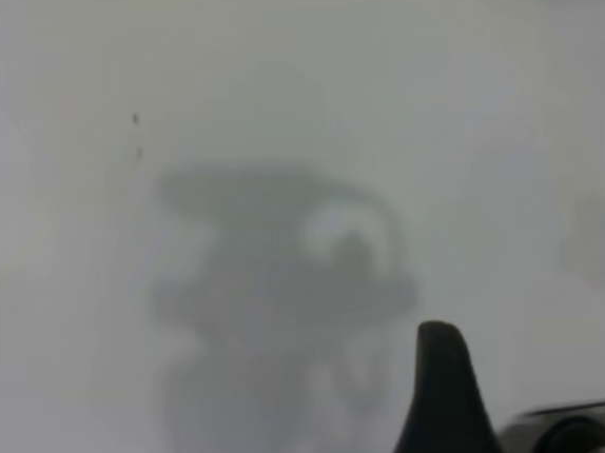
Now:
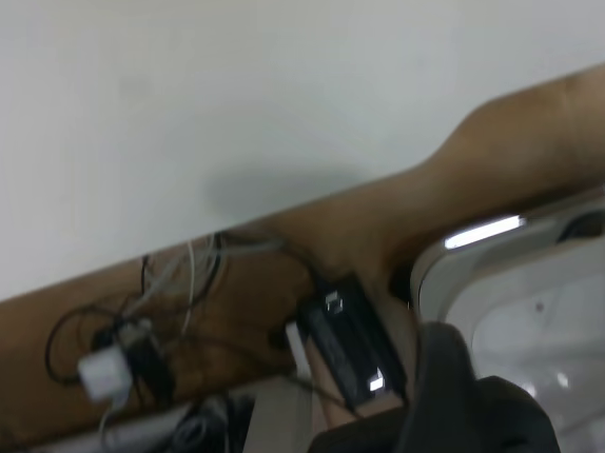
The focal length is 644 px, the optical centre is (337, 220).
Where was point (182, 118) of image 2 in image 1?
[241, 358]
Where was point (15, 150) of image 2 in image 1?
[71, 355]
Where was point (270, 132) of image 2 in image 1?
[321, 388]
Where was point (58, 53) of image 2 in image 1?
[139, 274]
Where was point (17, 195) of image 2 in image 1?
[61, 399]
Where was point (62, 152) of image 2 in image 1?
[117, 367]
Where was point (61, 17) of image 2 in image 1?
[151, 242]
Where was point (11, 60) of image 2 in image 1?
[91, 271]
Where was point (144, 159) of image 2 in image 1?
[195, 389]
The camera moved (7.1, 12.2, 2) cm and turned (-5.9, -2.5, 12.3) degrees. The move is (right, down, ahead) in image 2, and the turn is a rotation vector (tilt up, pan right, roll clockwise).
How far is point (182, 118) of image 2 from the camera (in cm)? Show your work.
In image 1: (241, 358)
Lens distortion: small
Corrected for the turn = (241, 358) rotated by (5.9, 2.5, -12.3) degrees = (295, 304)
Parallax in y = 304 - 118 = 186 px
Pixels from centre = 304 - 220 = 84 px
Depth = (focal length * move down - pixels from centre * move ahead) / parallax = (644 * 12.2 - 84 * 2) / 186 = (7856.8 - 168) / 186 = 7688.8 / 186 = 41.3 cm
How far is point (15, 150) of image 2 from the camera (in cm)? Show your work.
In image 1: (71, 355)
Lens distortion: small
Corrected for the turn = (71, 355) rotated by (5.9, 2.5, -12.3) degrees = (134, 334)
Parallax in y = 334 - 150 = 184 px
Pixels from centre = 334 - 220 = 114 px
Depth = (focal length * move down - pixels from centre * move ahead) / parallax = (644 * 12.2 - 114 * 2) / 184 = (7856.8 - 228) / 184 = 7628.8 / 184 = 41.5 cm
